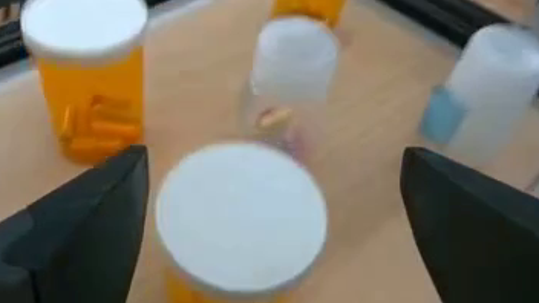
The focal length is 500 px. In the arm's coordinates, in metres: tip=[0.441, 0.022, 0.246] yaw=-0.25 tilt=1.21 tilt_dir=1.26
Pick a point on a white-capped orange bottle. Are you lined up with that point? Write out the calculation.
White-capped orange bottle: at (241, 222)
Going straight down, the gripper lands at: (256, 227)
Error right in the image ≈ -0.004 m
Error up in the image ≈ 0.001 m
Image right, in the arm's axes = (cos(yaw), sin(yaw)) = (cos(-0.25), sin(-0.25)) = (0.969, -0.247)
Image up, in the arm's axes = (-sin(yaw), cos(yaw)) = (0.247, 0.969)
Move = error right × image right + error up × image up = -0.004 × (0.969, -0.247) + 0.001 × (0.247, 0.969) = (-0.004, 0.002) m
Target = tip + move = (0.441, 0.022) + (-0.004, 0.002) = (0.437, 0.024) m
Distance to move = √((-0.004)² + 0.002²) = 0.004 m
Lined up (within 0.02 m)? 0.004 < 0.02, so yes
